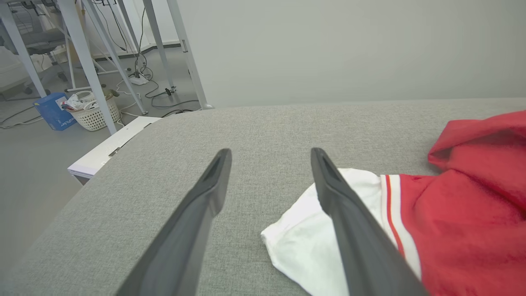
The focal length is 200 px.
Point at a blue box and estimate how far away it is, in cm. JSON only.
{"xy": [59, 118], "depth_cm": 116.4}
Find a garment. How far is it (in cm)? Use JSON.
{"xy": [450, 216], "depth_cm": 16.1}
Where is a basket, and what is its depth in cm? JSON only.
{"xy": [88, 117], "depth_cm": 108.9}
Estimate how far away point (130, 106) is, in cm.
133.7
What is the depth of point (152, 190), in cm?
25.1
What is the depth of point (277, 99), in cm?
64.6
